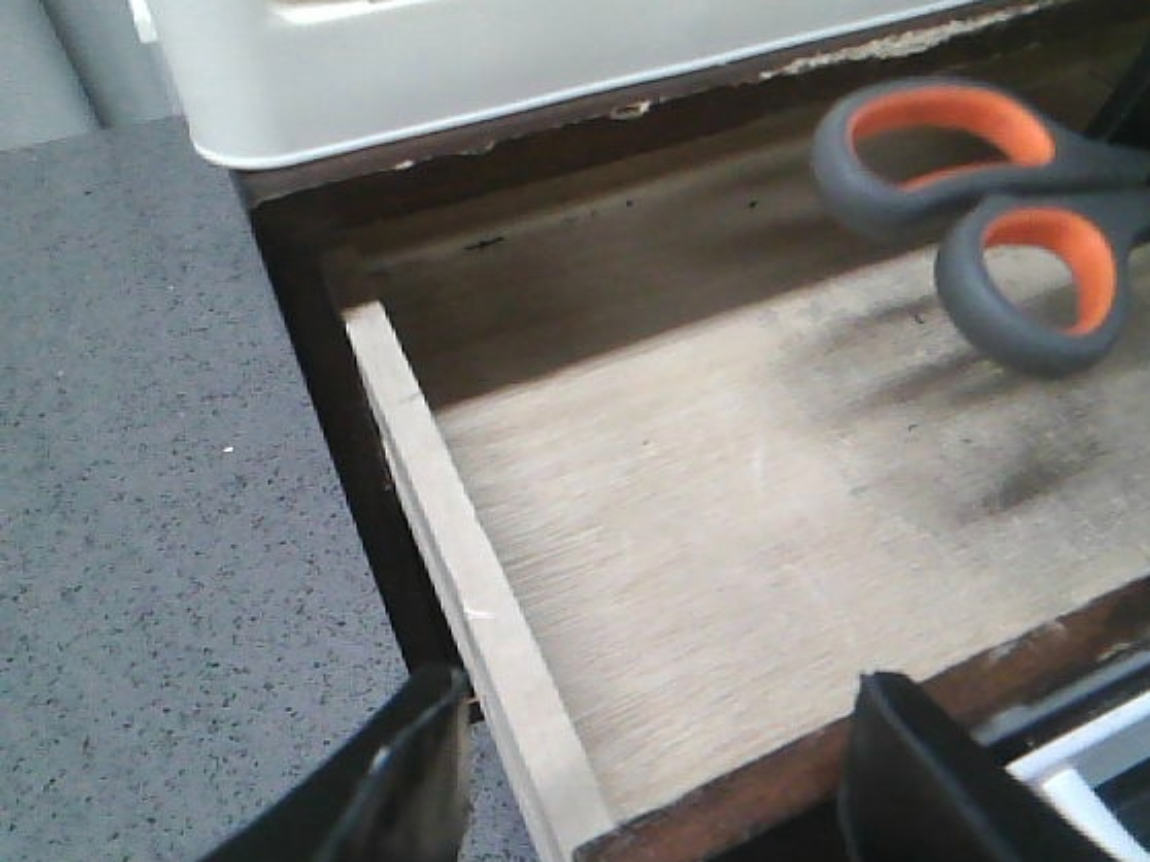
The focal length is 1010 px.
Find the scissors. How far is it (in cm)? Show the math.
Location: (1083, 199)
Edge pixels: (819, 127), (1127, 283)
Size in pixels = sqrt((1127 - 819)**2 + (283 - 127)**2) = 345 px
Real size ~ 7.5 cm
Depth = focal length * real size / size in pixels = 1010 * 7.5 / 345 = 22.0 cm
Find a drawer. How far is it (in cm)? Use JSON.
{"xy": [712, 477], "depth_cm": 26.8}
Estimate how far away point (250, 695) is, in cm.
36.1
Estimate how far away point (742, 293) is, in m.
0.31
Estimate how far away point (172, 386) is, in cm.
47.3
